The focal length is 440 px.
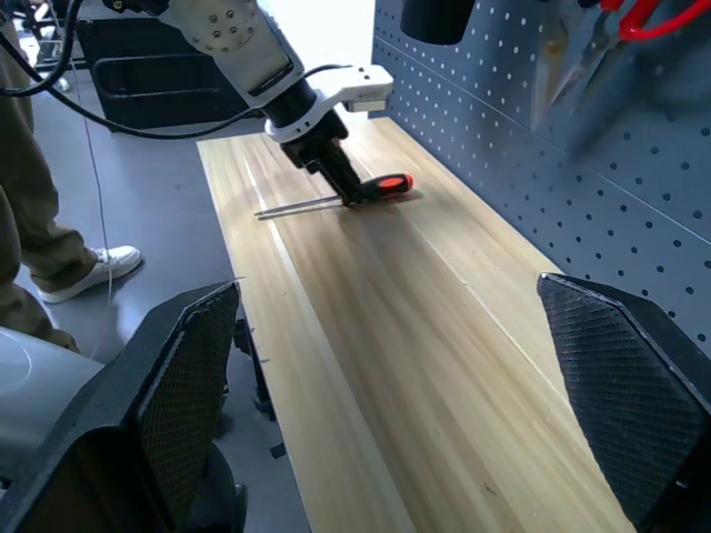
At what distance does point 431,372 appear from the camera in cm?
32.5

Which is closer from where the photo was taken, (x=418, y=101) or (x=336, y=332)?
(x=336, y=332)

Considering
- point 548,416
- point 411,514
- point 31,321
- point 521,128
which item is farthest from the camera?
point 31,321

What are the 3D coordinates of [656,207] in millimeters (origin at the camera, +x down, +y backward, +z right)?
(-42, -322, 227)

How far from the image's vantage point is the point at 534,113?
0.413 m

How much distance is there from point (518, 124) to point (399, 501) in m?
0.363

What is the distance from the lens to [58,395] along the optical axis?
309mm

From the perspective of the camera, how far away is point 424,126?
23.89 inches

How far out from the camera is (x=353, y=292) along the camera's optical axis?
1.275ft

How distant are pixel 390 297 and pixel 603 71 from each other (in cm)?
24.4

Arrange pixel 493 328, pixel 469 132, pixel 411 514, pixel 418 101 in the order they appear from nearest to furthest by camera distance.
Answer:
pixel 411 514 → pixel 493 328 → pixel 469 132 → pixel 418 101

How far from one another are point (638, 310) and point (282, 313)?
0.312 meters

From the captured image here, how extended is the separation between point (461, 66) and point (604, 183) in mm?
231

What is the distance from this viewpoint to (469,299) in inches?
15.19

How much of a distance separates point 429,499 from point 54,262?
1.207 metres

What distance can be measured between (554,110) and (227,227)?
0.336 m

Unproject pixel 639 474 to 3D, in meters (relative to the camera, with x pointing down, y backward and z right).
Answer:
(0.034, -0.070, 0.047)

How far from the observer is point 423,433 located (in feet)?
0.940

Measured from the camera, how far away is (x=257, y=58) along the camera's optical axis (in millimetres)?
348

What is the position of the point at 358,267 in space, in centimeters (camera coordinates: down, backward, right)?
(0.3, -41.5, 0.8)

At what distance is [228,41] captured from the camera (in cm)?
32.7

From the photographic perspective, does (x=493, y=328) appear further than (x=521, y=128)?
No

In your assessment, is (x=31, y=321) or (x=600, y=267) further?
(x=31, y=321)
